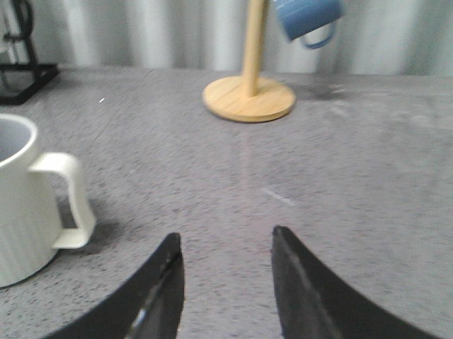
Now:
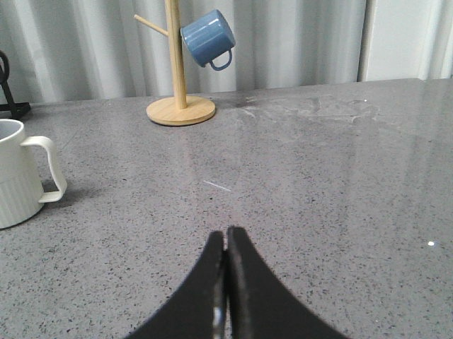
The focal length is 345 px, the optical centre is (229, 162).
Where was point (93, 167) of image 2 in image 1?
[132, 179]
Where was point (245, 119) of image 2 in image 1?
[336, 122]
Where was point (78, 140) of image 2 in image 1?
[114, 129]
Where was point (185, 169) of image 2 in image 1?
[262, 204]
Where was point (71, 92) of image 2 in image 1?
[109, 53]
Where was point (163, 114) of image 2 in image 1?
[226, 102]
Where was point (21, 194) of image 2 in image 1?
[25, 243]
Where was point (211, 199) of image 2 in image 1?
hidden
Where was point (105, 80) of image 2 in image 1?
[151, 43]
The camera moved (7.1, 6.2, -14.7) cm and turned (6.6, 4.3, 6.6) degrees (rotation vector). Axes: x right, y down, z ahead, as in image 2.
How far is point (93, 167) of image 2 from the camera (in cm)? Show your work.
Match in image 1: (132, 179)
Lens distortion: small
With the camera's turn undone = (132, 179) rotated by (-6.6, -4.3, -6.6) degrees = (107, 233)
Parallax in y = 233 - 167 = 66 px
Pixels from centre = 233 - 162 = 71 px
Depth = (focal length * move down - pixels from centre * move ahead) / parallax = (345 * 6.2 - 71 * (-14.7)) / 66 = (2139 - (-1043.7)) / 66 = 3182.7 / 66 = 48.2 cm
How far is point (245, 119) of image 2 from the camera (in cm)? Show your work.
Match in image 1: (336, 122)
Lens distortion: small
With the camera's turn undone = (336, 122) rotated by (-6.6, -4.3, -6.6) degrees = (305, 152)
Parallax in x = 305 - 245 = 60 px
Pixels from centre = 305 - 229 = 76 px
Depth = (focal length * move right - pixels from centre * move ahead) / parallax = (345 * 7.1 - 76 * (-14.7)) / 60 = (2449.5 - (-1117.2)) / 60 = 3566.7 / 60 = 59.4 cm
